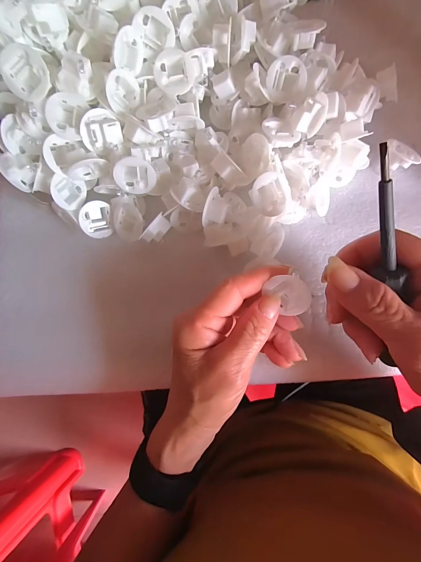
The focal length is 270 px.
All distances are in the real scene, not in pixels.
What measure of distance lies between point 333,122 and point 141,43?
6.68 inches

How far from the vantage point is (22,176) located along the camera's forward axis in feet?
0.712

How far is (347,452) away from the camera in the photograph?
0.968 ft

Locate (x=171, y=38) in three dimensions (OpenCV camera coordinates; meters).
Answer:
(-0.031, -0.193, 0.217)

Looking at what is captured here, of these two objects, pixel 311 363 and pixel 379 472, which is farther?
pixel 379 472

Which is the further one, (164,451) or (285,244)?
(285,244)

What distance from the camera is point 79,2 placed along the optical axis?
20.9cm

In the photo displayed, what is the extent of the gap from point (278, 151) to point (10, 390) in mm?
326

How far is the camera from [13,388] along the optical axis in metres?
0.256

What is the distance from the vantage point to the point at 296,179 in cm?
23.8

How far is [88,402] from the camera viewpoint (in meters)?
1.672

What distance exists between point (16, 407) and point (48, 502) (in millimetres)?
841

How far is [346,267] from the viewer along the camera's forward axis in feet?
0.515

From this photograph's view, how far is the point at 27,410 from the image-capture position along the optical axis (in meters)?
1.481

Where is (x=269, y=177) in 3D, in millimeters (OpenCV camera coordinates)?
(45, -79, 208)

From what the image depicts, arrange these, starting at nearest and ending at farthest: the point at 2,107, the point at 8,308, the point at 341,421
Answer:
the point at 2,107, the point at 8,308, the point at 341,421

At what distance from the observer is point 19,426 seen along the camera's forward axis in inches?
59.22

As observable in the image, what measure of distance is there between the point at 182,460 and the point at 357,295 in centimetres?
16.1

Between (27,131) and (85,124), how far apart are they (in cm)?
4.8

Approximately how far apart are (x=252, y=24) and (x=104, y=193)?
0.621ft

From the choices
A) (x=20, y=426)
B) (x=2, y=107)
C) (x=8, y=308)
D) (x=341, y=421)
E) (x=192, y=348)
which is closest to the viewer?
(x=192, y=348)

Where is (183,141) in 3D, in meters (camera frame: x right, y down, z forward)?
(-0.023, -0.120, 0.235)
